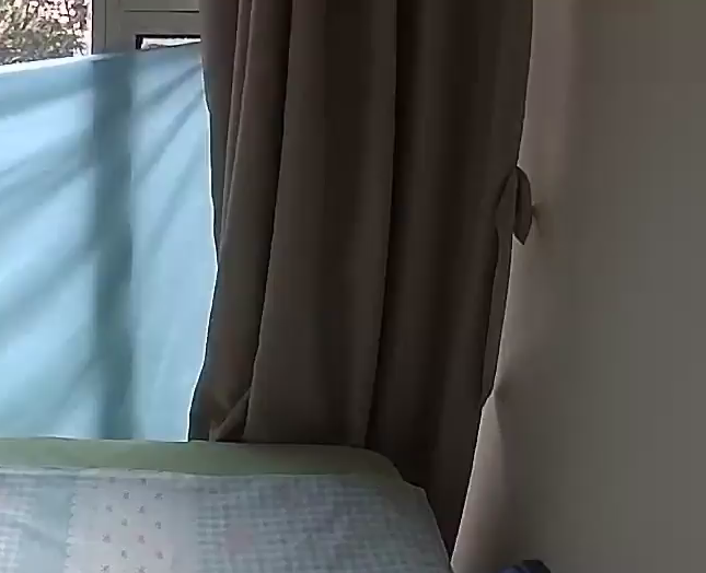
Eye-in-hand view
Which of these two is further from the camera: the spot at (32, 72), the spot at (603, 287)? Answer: The spot at (32, 72) is farther.
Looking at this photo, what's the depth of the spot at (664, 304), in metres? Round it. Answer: About 0.73 m.
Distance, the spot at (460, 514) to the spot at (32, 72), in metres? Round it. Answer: My estimate is 1.09 m.
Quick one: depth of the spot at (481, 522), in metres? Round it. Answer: Roughly 1.12 m.
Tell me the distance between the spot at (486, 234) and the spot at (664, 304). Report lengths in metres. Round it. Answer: approx 0.34 m
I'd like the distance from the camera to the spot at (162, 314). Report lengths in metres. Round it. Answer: 1.22 m, roughly.
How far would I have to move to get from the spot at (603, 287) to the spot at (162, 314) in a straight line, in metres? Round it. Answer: The distance is about 0.78 m.
